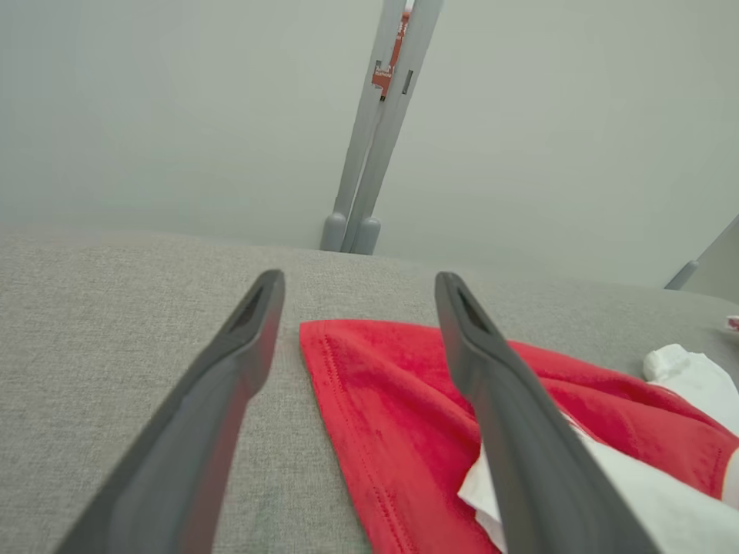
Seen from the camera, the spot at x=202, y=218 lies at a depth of 634 millimetres.
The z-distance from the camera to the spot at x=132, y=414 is 197 millimetres.
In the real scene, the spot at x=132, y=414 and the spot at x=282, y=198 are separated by 499 millimetres, point to point.
